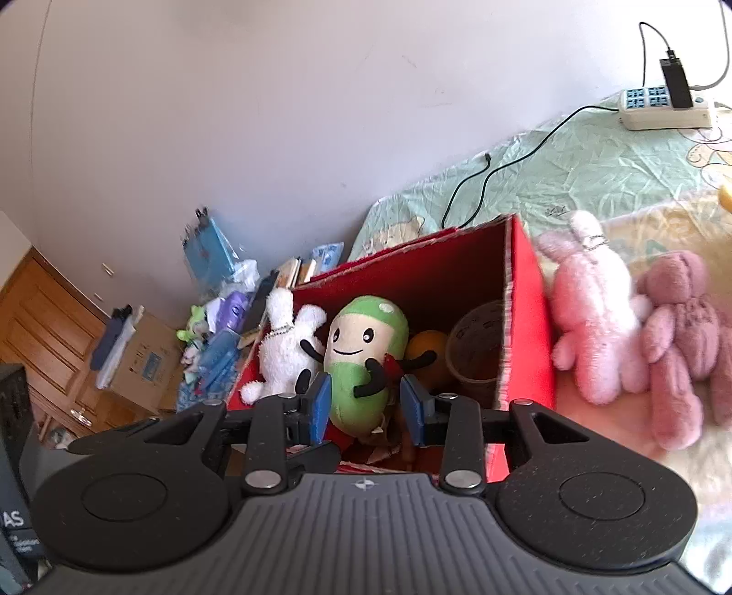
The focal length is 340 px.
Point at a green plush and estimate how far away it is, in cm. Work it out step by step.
Position in the image: (369, 327)
Endpoints: (342, 430), (379, 297)
Size in the image = sqrt((379 - 342)**2 + (430 - 297)**2) = 138 px
True size ~ 12.6 cm
Distance from the camera = focal length * true size / size in the image = 340 * 12.6 / 138 = 31.0 cm
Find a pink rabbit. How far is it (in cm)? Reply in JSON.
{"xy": [595, 308], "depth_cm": 21.1}
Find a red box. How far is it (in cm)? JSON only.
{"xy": [440, 275], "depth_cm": 29.7}
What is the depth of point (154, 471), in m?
0.050
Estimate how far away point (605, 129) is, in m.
0.384
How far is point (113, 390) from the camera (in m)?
0.945
